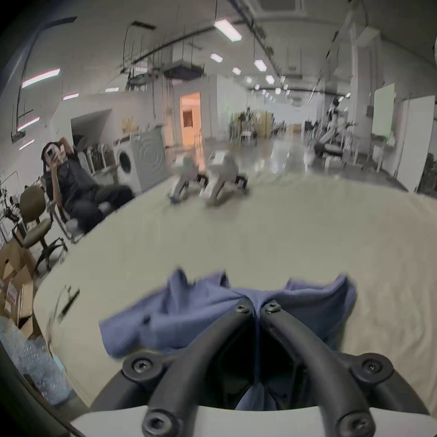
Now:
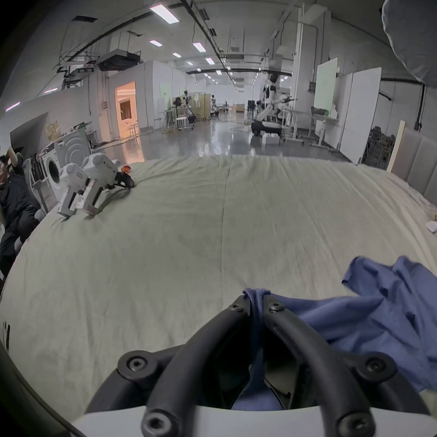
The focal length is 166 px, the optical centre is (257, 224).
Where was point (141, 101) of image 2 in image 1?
[205, 112]
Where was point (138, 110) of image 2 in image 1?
[203, 121]
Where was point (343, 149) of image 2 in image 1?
[399, 177]
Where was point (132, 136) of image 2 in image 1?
[196, 145]
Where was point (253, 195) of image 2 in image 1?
[364, 210]
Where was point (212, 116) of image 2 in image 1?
[272, 134]
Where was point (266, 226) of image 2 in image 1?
[382, 232]
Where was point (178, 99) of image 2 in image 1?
[242, 115]
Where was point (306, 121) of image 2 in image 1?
[364, 147]
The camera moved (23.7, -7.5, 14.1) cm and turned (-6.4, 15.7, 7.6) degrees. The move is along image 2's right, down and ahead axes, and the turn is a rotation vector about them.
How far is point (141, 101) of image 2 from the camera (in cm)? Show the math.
Same point in image 1: (205, 112)
Lens distortion: too large to triangulate
Estimated depth ≈ 398.4 cm
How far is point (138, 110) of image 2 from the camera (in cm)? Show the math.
Same point in image 1: (203, 121)
Lens distortion: too large to triangulate
Estimated depth ≈ 418.0 cm
